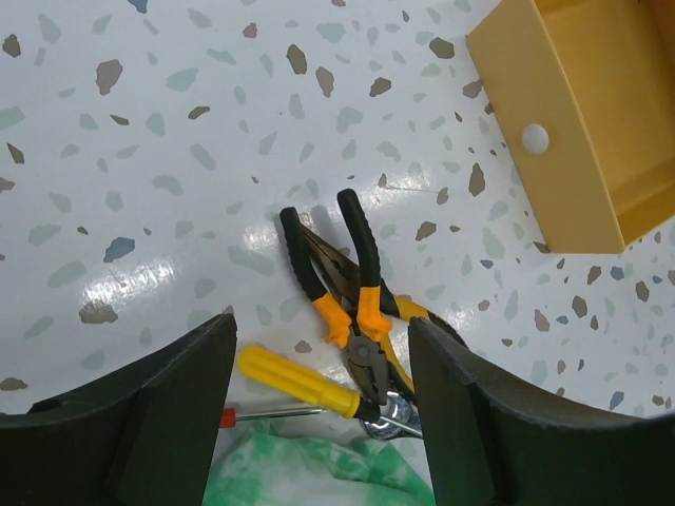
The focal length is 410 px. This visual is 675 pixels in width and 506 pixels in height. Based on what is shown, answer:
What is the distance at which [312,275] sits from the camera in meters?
0.26

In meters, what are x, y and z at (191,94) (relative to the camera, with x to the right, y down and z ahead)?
(-0.095, -0.101, 0.255)

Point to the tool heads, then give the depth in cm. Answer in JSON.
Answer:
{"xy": [391, 419], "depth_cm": 27.8}

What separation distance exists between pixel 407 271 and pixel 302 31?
0.18m

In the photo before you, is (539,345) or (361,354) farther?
(539,345)

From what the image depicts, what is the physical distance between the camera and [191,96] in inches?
10.03

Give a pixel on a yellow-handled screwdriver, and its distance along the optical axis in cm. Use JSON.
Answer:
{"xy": [301, 382], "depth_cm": 25.4}

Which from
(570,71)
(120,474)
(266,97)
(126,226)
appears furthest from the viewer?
(570,71)

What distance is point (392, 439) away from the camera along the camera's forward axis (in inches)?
11.13

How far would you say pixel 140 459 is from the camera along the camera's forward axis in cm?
7.8

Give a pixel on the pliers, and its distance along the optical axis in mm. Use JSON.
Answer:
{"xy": [348, 285], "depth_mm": 269}

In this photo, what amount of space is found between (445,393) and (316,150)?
21.1cm

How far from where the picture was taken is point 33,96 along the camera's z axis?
23.0cm

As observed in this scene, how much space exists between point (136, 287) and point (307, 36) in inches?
7.78

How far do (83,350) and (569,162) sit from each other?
325mm

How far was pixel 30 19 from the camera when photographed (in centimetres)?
23.1

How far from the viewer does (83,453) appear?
60mm

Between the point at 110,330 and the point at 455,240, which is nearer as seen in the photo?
the point at 110,330

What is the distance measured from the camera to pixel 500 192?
1.044 ft

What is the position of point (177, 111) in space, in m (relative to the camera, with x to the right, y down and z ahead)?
(-0.103, -0.090, 0.252)
